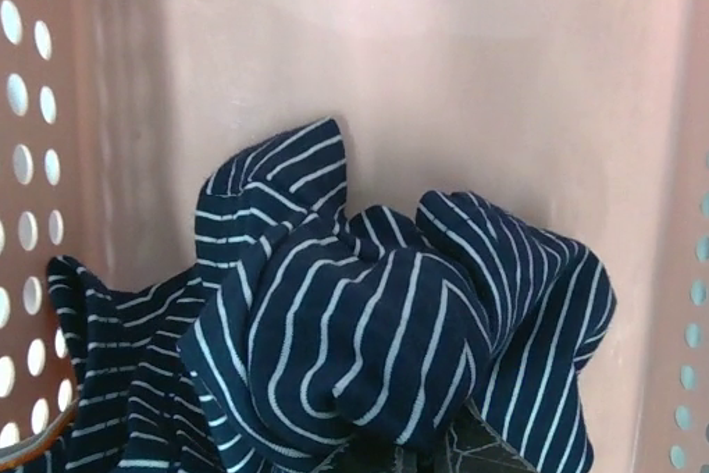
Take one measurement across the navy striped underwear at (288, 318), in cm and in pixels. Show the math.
True span ≈ 14.2 cm
Edges: (65, 339), (611, 289)
Span in pixels = √((611 - 65)² + (339 - 289)²) = 548 px
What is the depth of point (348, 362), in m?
0.12
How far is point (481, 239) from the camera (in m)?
0.15
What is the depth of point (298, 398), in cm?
12.1
